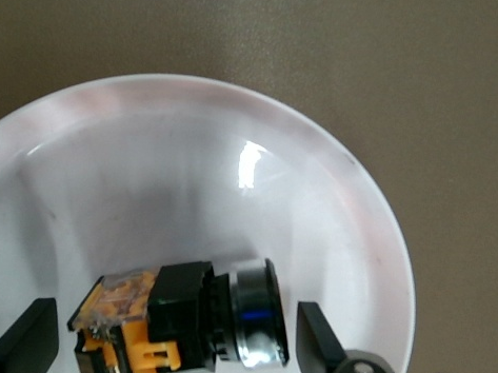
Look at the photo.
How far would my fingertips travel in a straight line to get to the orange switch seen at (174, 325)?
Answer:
Roughly 4 centimeters.
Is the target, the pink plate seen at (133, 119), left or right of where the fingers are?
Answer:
left
